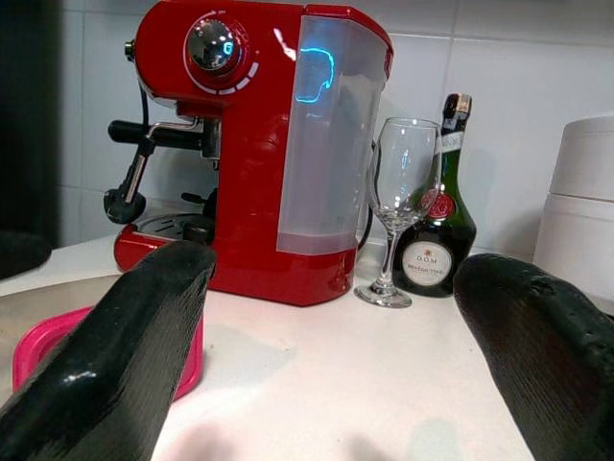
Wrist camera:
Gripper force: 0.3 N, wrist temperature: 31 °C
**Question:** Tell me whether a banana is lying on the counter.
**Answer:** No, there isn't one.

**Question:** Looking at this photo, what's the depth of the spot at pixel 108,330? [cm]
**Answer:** Approximately 5.9 cm

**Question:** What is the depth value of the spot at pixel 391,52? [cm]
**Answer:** Approximately 40.1 cm

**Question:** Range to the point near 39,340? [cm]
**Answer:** Approximately 15.0 cm

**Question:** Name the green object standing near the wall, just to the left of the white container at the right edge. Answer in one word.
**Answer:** Bottle

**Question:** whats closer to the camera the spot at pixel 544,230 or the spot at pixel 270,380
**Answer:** The spot at pixel 270,380

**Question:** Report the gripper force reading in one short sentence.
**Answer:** The gripper force is 0.3 N.

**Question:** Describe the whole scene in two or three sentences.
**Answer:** A red espresso machine with a translucent tank stands on a white surface in front of a white tiled wall. To its right are an empty stemmed glass, a dark green bottle and a white container, while a bright pink item is partly visible at the left. Dark gripper fingers reach in from both sides of the view.

